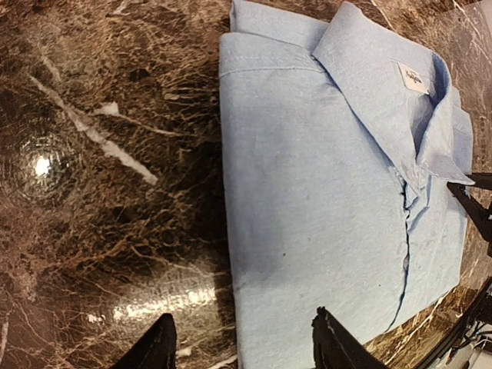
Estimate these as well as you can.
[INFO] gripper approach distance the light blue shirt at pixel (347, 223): 0.058 m
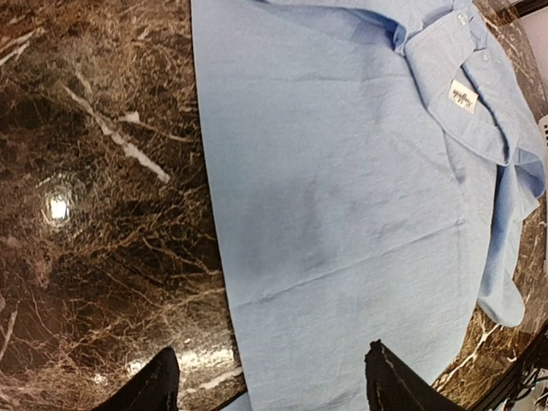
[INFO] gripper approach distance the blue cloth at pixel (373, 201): 0.102 m
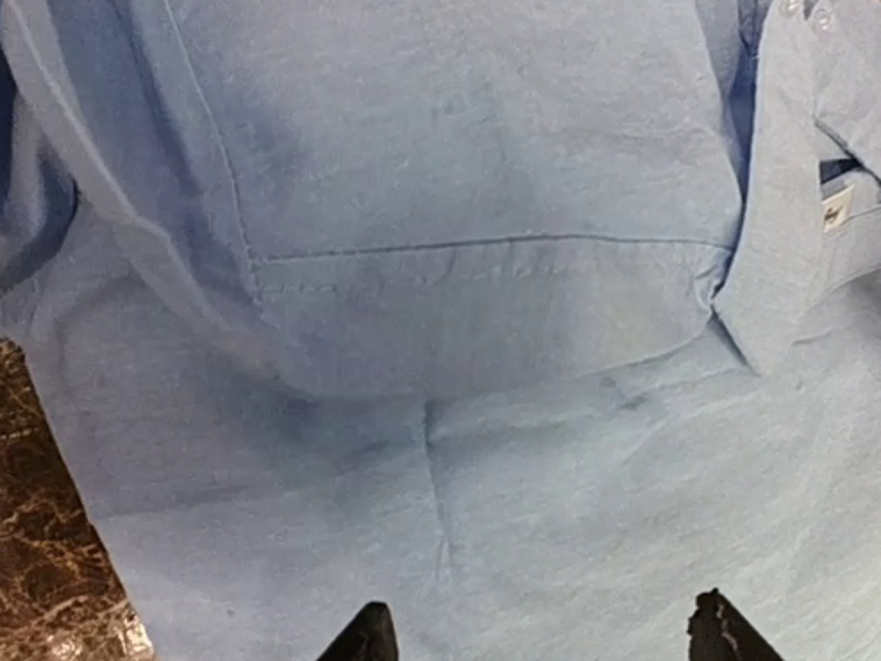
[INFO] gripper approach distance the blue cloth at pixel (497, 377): 0.062 m
